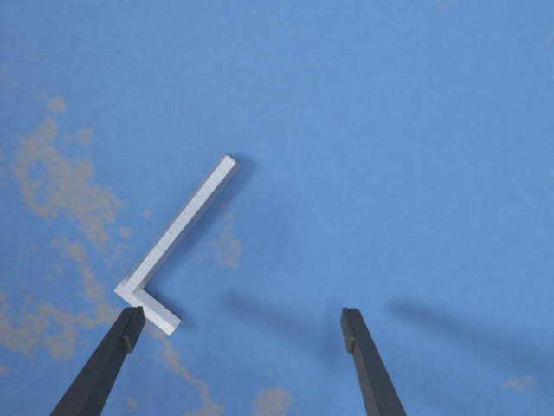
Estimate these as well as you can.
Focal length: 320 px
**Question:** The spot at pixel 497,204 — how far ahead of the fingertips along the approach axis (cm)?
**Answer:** Approx. 2.2 cm.

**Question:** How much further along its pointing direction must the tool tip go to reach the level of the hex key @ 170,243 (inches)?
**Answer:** Still 0.9 in.

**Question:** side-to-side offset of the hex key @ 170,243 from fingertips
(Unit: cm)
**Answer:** Best guess: 3.1 cm left.

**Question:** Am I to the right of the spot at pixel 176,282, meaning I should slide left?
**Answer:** Yes

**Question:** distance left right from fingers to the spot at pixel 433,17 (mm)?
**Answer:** Probably 70 mm right.

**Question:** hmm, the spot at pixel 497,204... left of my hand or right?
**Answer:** The spot at pixel 497,204? right.

